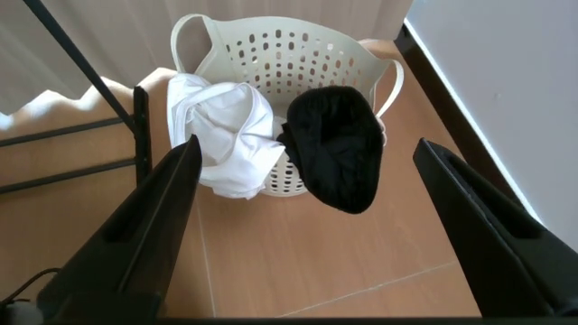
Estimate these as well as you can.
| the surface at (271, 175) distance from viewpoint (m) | 0.676 |
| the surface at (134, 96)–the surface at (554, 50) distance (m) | 1.135 |
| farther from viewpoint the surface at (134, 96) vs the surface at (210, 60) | surface at (134, 96) |
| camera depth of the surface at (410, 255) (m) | 0.783 |
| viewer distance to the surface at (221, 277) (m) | 0.742 |
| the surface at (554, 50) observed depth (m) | 0.624 |
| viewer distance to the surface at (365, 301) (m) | 0.728 |
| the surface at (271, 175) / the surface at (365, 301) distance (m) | 0.395 |
